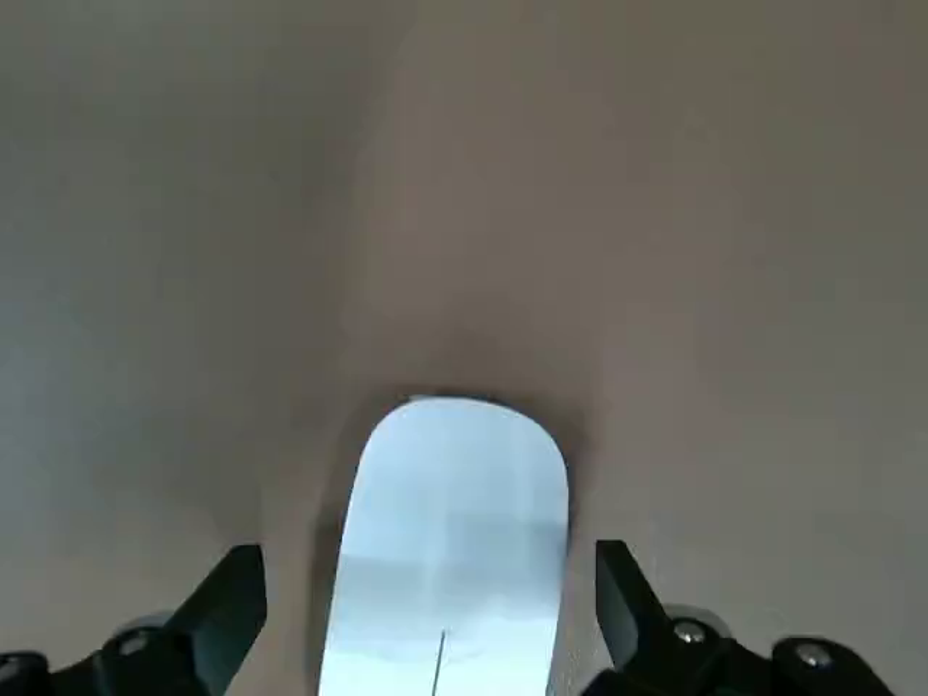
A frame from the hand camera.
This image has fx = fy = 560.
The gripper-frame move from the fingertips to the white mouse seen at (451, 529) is 0.2 inches to the right, 0.4 inches up and 0.5 inches back.
